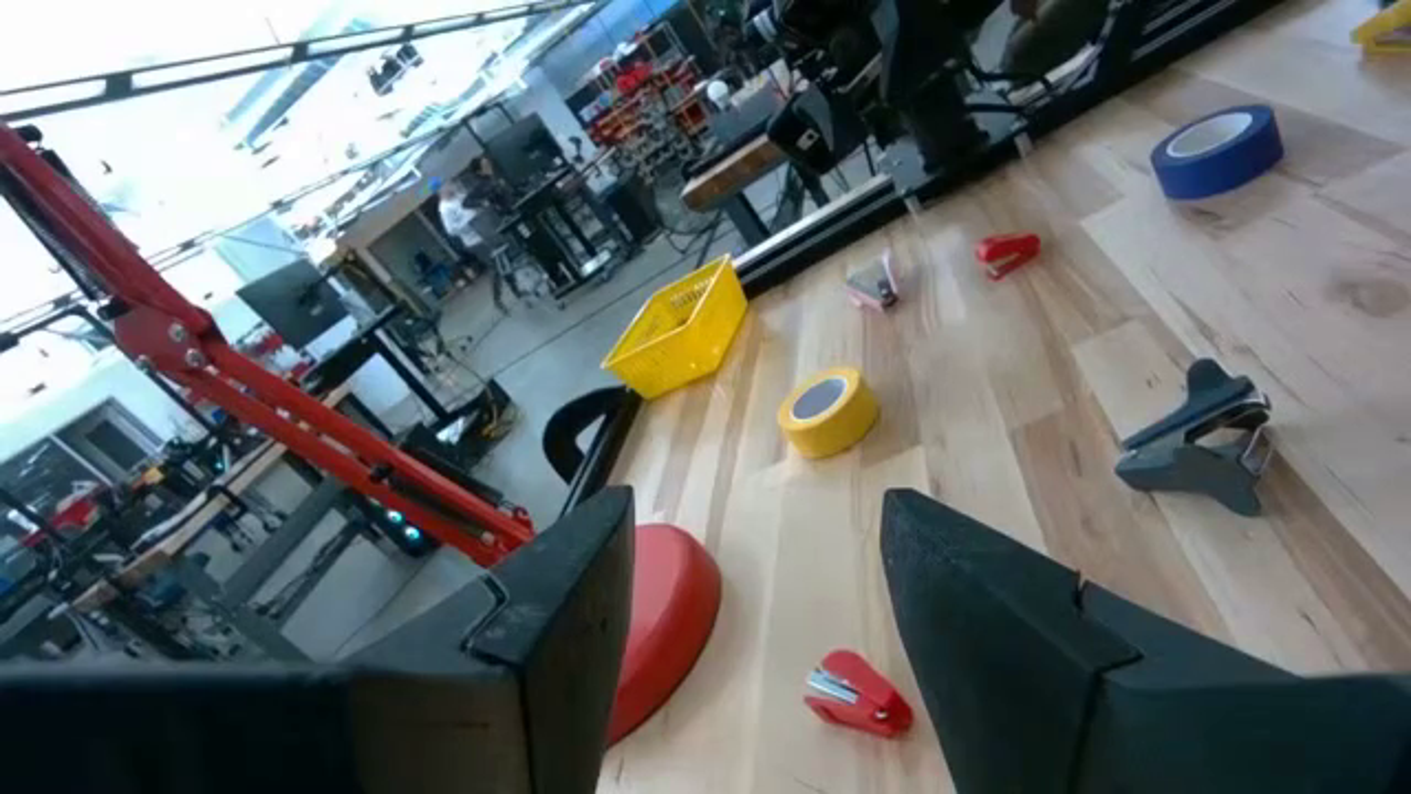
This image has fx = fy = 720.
Were the photo reflected across its vertical midline, where would the blue tape roll at (x=1222, y=151) end up, right or left?
left

If the photo is trimmed a little at a time from the top, which of the blue tape roll at (x=1222, y=151) or the yellow tape roll at (x=830, y=406) gets cut off first?
the blue tape roll

Before grasping, the arm should get the blue tape roll at (x=1222, y=151) into the image centre. Should the camera yaw right or left?
right

